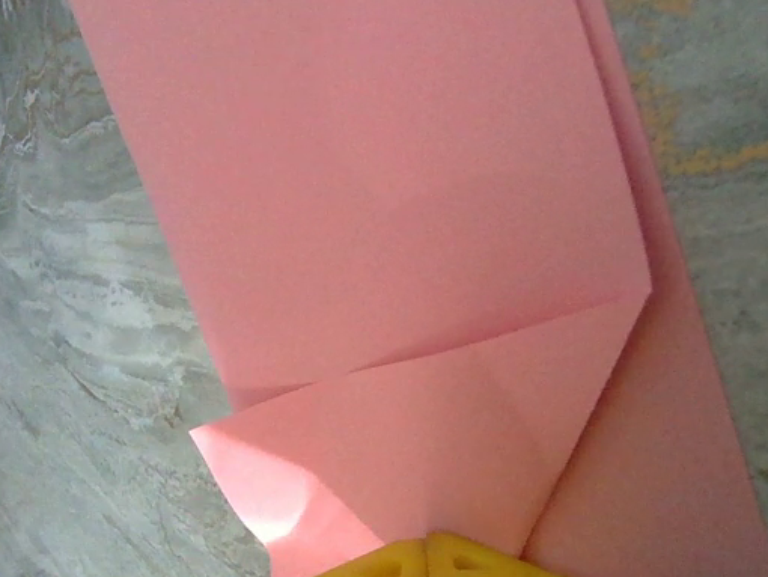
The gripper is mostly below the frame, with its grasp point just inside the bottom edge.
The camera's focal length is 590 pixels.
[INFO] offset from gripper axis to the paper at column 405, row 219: 3 mm to the left and 54 mm up
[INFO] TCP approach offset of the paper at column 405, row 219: 8 mm
